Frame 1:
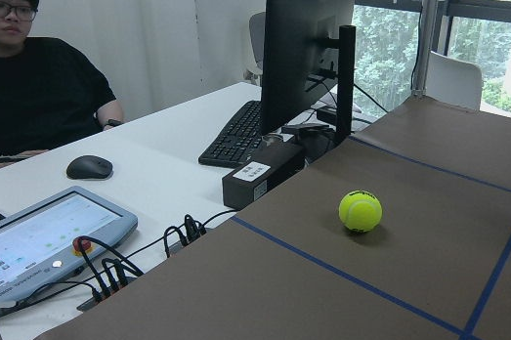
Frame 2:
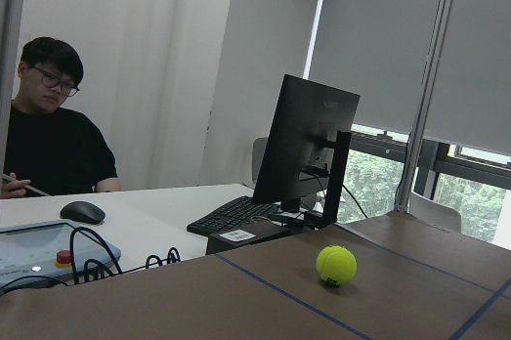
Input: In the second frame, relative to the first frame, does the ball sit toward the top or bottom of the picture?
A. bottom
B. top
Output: A.
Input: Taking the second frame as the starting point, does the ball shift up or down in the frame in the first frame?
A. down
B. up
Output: B.
